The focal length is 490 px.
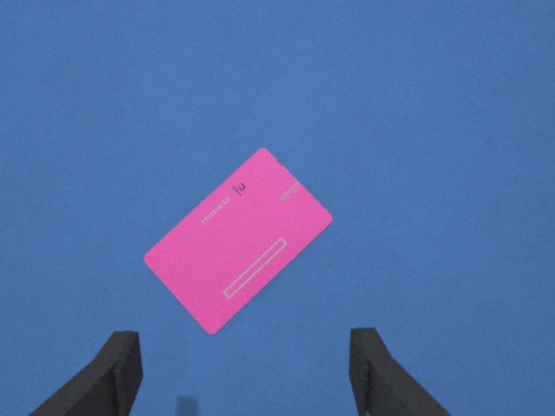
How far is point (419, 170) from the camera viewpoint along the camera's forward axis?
0.837ft

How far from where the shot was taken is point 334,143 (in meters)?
0.260

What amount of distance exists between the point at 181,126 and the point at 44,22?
0.103m

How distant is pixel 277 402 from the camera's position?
24.0 cm

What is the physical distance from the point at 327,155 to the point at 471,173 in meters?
0.074

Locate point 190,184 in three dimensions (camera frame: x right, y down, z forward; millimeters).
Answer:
(-46, -13, 260)

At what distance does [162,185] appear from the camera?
0.261 metres

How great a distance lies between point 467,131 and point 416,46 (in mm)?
54

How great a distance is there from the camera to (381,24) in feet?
0.883

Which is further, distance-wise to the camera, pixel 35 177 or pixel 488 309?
pixel 35 177

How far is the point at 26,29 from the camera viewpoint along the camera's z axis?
0.280m

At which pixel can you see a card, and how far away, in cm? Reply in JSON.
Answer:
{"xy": [238, 240], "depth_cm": 25.3}

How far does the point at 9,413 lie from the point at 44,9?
21.9 cm

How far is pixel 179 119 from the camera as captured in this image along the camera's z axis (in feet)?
0.874

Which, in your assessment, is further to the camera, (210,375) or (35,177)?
(35,177)

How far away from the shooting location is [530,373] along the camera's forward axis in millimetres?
236

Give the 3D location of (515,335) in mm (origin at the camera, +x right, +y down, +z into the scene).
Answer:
(116, 62, 240)
